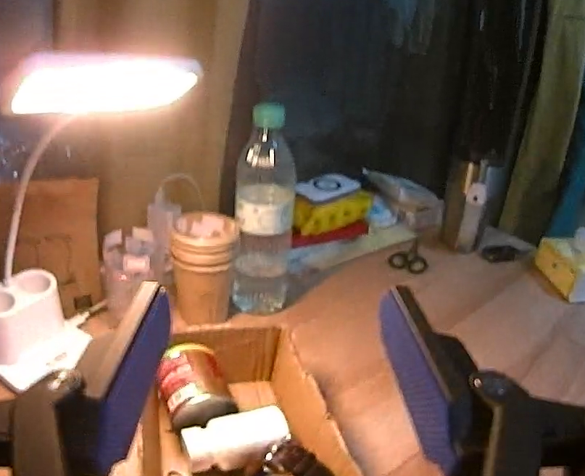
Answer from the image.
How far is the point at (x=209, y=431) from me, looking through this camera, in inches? Close to 11.9 in.
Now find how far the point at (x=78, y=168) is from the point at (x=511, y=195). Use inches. Roughly 47.8 in.
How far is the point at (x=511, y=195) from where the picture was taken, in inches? 48.8 in.
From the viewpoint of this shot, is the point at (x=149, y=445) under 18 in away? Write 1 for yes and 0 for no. 1
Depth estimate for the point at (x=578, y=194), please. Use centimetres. Maybe 108.2 cm.
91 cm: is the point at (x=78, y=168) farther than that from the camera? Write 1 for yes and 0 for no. 0
